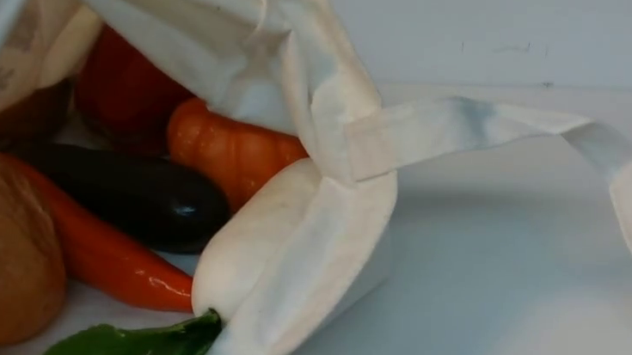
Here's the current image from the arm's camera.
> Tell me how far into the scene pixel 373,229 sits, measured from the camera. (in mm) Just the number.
302
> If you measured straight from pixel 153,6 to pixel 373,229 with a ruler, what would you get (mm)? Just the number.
144
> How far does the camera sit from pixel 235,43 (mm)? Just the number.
372
